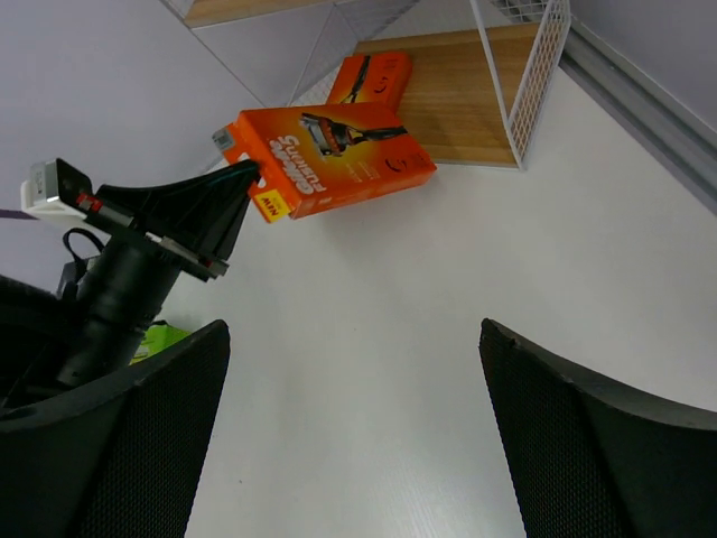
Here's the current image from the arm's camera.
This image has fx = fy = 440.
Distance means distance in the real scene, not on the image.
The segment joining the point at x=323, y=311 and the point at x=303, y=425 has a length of 135 mm.
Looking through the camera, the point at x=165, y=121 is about 688 mm away.
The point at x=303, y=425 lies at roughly 502 mm from the camera.
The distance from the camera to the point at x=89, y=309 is 300 mm.
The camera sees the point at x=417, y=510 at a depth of 412 mm.
